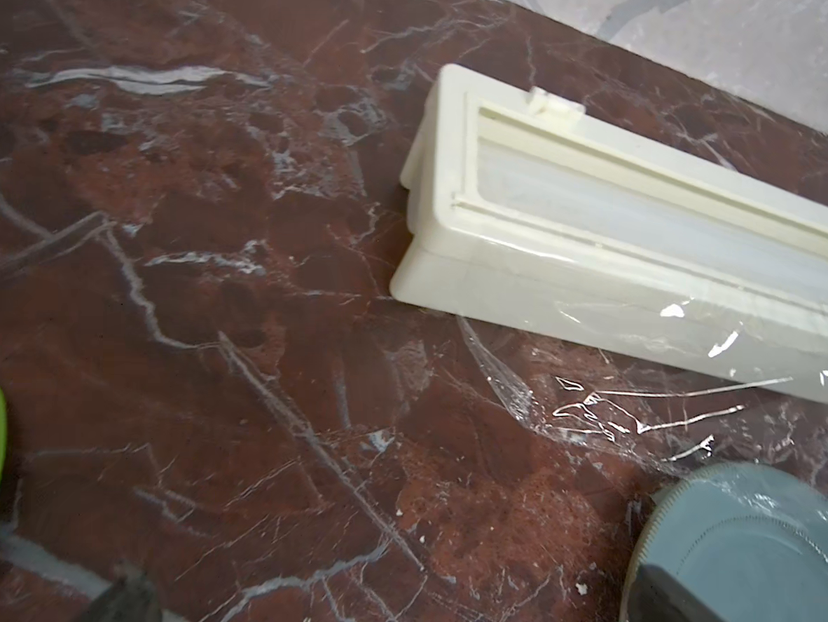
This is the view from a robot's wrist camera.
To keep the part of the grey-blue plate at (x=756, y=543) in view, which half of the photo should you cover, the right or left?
left
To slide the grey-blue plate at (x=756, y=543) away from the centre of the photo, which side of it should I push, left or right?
left
